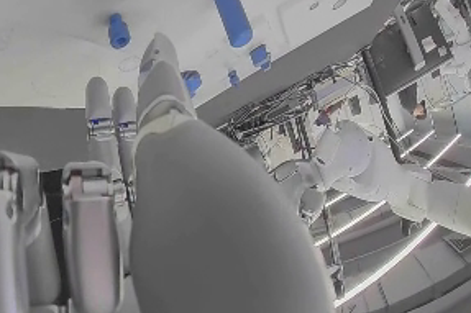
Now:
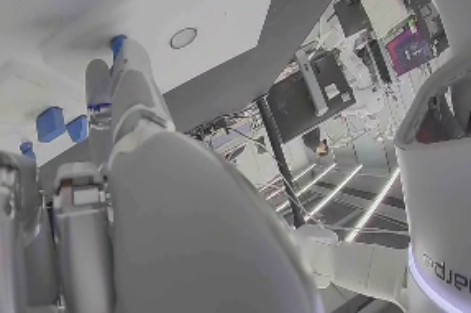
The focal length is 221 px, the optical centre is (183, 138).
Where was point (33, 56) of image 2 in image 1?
[273, 12]
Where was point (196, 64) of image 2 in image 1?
[334, 20]
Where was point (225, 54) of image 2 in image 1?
[351, 13]
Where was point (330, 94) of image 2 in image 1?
[427, 47]
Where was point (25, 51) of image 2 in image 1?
[272, 9]
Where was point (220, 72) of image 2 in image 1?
[344, 26]
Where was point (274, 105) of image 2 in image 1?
[375, 57]
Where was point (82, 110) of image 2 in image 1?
[269, 50]
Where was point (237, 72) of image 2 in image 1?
[353, 26]
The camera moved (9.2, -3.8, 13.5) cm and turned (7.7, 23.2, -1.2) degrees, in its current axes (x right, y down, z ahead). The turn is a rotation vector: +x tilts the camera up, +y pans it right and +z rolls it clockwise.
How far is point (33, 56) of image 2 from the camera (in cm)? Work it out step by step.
Same point in image 1: (273, 12)
Lens distortion: too large to triangulate
Estimated depth ≈ 10.8 cm
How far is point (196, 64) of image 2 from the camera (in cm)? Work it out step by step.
Same point in image 1: (334, 20)
Lens distortion: too large to triangulate
Estimated depth ≈ 22.8 cm
